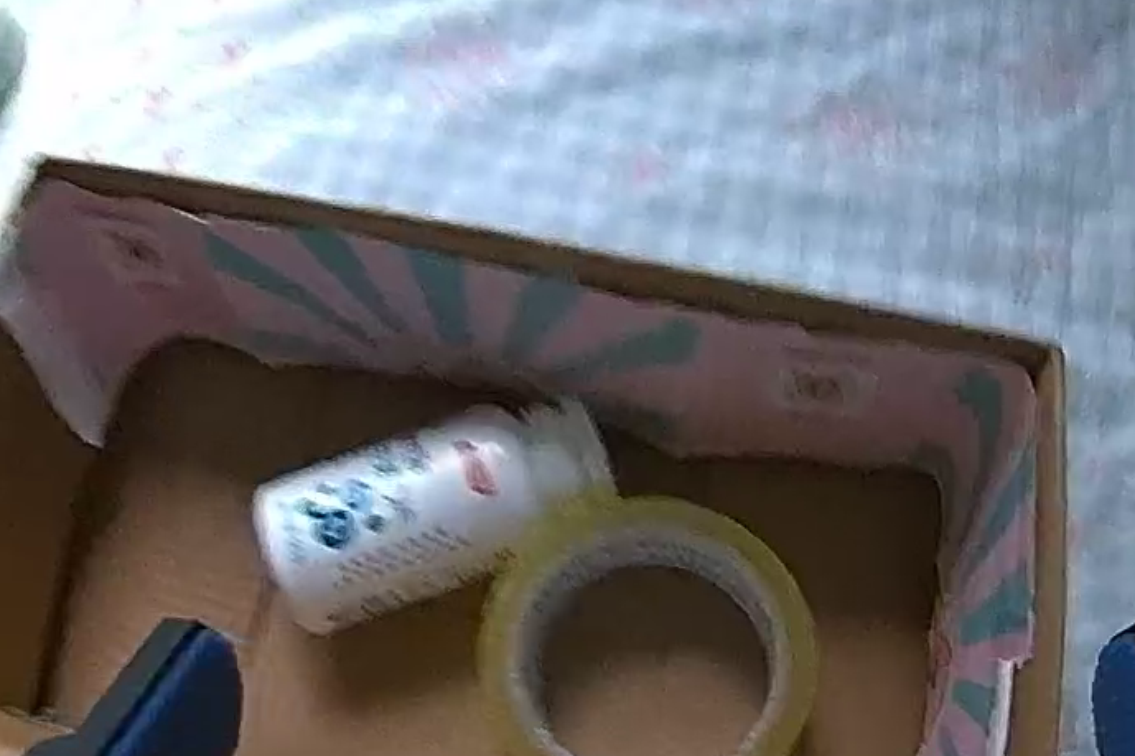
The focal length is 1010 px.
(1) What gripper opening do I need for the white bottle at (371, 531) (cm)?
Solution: 4.6 cm.
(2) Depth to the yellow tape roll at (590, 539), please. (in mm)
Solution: 291 mm.
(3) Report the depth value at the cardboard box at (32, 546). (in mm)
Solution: 282 mm.
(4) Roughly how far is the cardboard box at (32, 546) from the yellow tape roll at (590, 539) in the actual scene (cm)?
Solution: 18.7 cm.
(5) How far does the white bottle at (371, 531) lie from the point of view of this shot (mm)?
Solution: 280 mm.
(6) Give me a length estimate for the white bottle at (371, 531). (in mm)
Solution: 106 mm.
